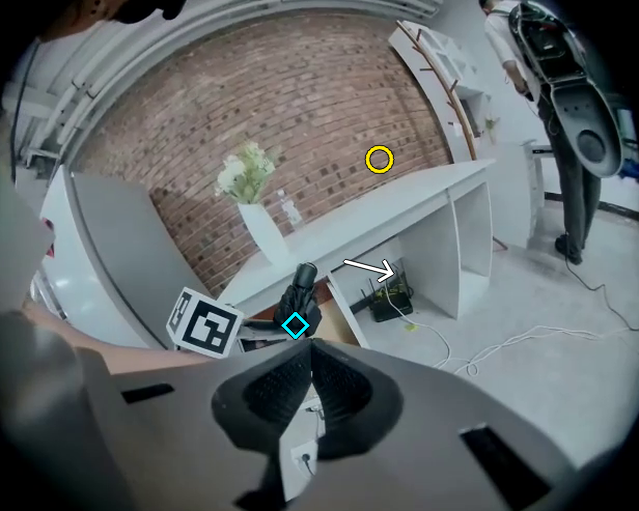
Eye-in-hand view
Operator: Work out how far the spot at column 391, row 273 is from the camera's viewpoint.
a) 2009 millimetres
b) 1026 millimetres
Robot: b)
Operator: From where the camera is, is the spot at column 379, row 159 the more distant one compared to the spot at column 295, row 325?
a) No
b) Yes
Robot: b)
